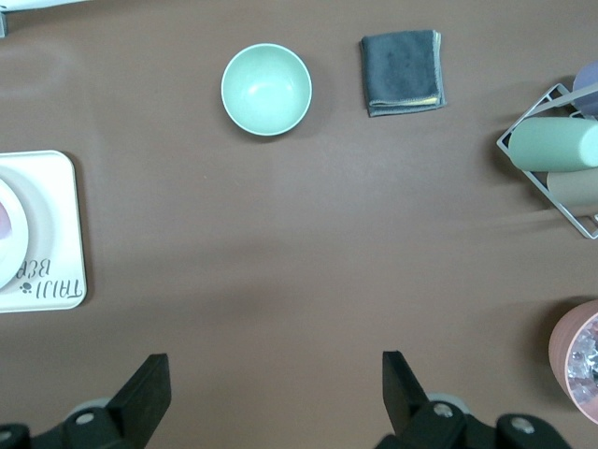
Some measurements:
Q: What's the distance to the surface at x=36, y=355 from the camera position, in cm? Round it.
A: Estimated at 62 cm.
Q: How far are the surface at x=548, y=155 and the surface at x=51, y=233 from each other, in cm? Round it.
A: Estimated: 77 cm.
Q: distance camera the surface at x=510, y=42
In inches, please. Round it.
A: Around 23 in.
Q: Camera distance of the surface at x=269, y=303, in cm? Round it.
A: That's 61 cm.
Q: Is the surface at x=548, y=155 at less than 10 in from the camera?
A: no
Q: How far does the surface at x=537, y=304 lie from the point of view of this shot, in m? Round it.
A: It's roughly 0.60 m from the lens.
